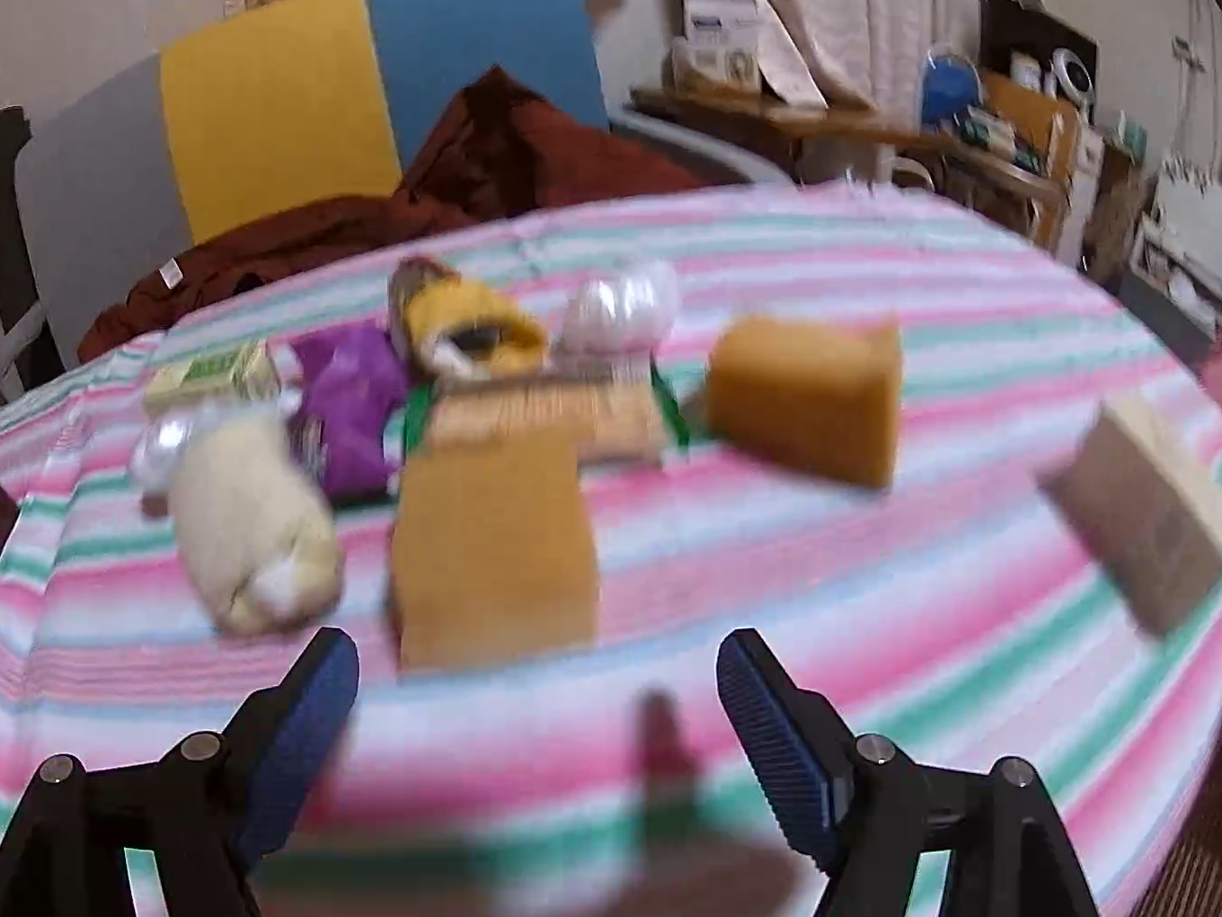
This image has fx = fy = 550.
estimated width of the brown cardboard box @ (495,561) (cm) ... 5.3
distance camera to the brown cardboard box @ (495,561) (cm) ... 14.1
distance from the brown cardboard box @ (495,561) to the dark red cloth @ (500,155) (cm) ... 72.3
